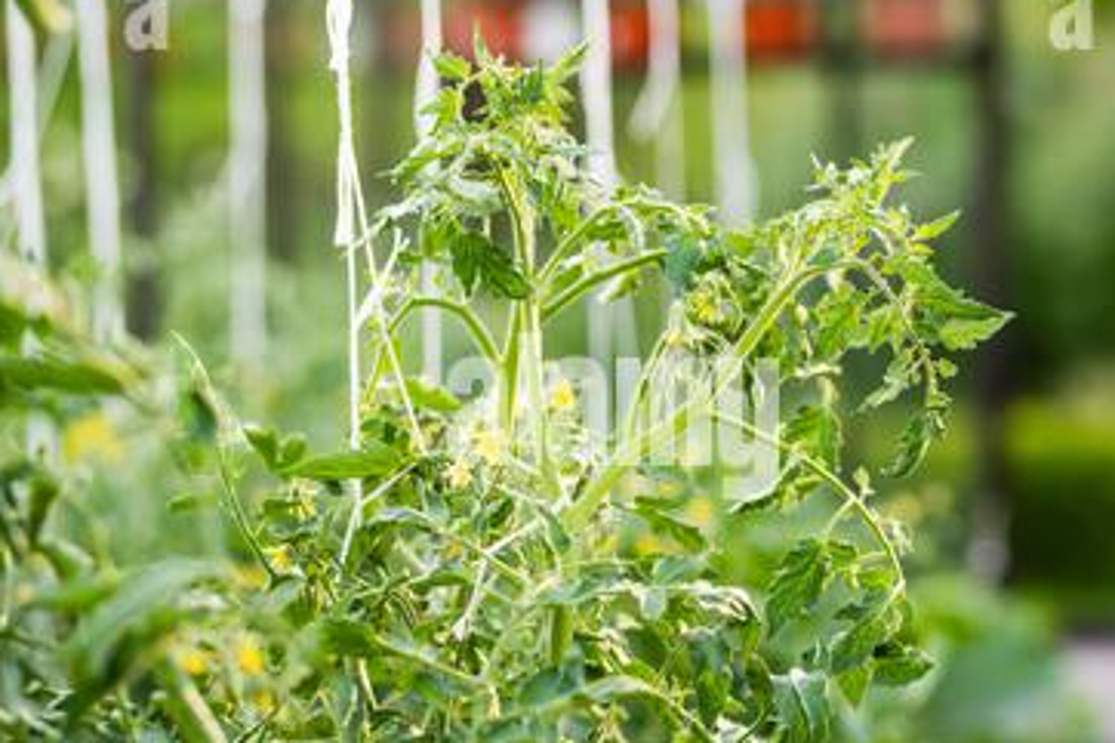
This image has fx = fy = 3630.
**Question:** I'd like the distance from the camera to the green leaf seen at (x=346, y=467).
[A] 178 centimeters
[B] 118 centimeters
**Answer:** [A]

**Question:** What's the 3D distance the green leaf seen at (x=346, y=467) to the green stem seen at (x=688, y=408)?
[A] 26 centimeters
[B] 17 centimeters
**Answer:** [B]

